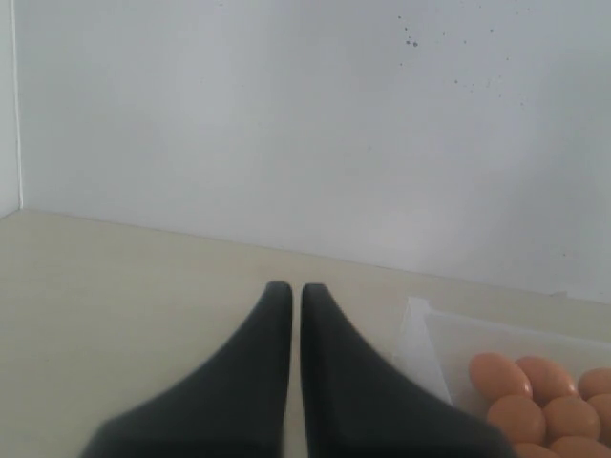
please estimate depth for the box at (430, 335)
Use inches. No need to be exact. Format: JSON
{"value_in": 16}
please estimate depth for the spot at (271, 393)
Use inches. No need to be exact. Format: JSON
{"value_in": 3}
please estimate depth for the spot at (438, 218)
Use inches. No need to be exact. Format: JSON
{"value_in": 27}
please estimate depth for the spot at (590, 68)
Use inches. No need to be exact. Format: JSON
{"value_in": 22}
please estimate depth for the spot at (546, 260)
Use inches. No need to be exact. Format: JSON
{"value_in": 27}
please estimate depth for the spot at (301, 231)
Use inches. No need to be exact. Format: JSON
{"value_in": 28}
